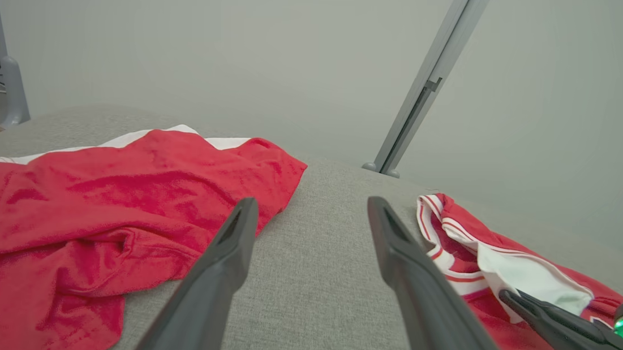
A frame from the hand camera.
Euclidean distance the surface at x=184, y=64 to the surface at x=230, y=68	10.7 cm
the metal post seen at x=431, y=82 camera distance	66.3 cm
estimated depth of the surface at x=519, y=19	58.4 cm
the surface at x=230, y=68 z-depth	65.9 cm
